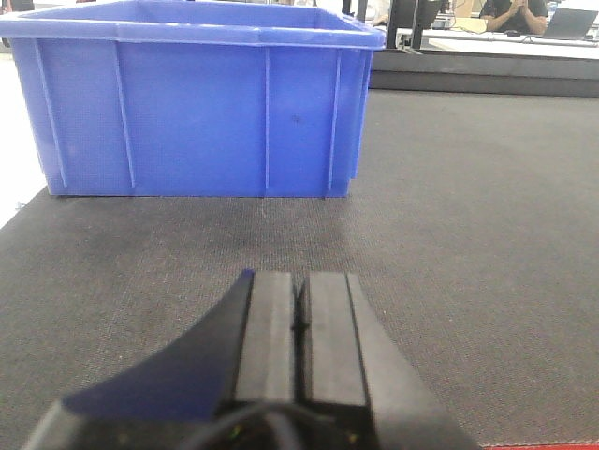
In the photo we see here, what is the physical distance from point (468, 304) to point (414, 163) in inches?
11.93

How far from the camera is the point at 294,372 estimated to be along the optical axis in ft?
0.262

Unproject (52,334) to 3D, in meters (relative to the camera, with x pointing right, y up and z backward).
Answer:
(-0.150, -0.082, -0.296)

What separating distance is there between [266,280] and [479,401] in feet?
0.687

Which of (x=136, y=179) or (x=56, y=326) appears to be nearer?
(x=56, y=326)

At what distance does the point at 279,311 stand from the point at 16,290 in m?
0.308

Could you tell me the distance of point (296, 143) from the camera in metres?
0.468

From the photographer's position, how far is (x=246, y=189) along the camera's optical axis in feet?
1.600

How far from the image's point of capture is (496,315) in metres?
0.335

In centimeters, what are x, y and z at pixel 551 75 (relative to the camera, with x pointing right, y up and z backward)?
(57.7, 28.4, -104.0)

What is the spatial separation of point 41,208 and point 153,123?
13.6 cm

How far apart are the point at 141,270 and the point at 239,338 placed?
29.8 centimetres

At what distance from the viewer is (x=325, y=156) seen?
477 millimetres

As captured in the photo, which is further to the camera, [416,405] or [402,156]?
[402,156]

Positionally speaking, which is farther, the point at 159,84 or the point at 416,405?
the point at 159,84

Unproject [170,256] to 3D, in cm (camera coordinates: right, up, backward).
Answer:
(-9.8, -4.3, -38.2)

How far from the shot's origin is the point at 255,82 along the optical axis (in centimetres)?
43.5

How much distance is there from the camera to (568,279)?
38.3 centimetres

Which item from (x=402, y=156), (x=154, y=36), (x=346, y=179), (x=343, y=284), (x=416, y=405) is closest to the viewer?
(x=416, y=405)

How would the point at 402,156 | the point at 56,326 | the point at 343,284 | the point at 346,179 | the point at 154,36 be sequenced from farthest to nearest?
the point at 402,156 → the point at 346,179 → the point at 154,36 → the point at 56,326 → the point at 343,284

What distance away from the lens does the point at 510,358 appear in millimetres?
296

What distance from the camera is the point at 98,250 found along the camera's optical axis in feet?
1.265

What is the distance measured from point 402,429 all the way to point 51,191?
18.85 inches
